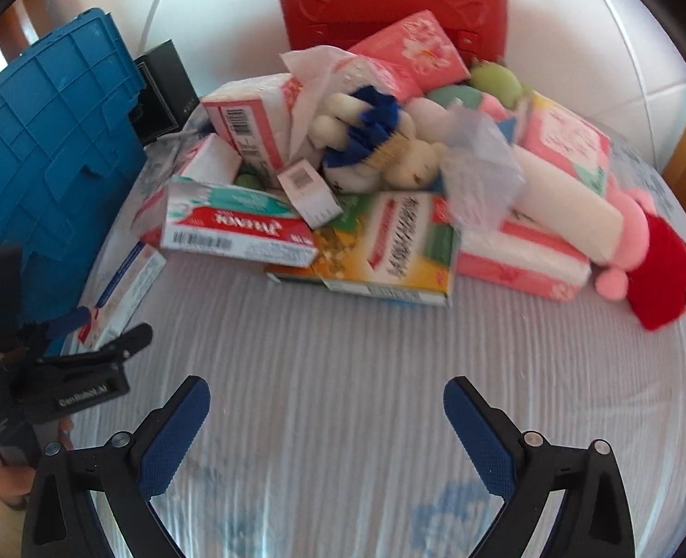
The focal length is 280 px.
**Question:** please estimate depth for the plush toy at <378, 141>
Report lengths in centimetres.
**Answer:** ~18.0 cm

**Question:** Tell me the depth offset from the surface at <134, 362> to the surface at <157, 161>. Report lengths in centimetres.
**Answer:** ~15.3 cm

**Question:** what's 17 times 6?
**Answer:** 17 times 6 is 102.

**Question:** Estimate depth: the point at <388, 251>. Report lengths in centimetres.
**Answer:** ~18.6 cm

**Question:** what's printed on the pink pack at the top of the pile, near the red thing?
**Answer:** a pale flower design

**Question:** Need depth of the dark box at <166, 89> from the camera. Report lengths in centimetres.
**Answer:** ~33.9 cm

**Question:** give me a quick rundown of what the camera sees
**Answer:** A round-edged table with a shiny, striped-looking cover has a pile of boxes, soft packs and plush toys along its far side. A blue plastic crate stands on the left and something red is behind the pile. Two dark gripper jaws with blue pads reach in from the bottom, and another gripper is visible at the left edge.

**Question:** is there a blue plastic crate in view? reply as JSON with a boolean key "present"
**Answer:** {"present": true}

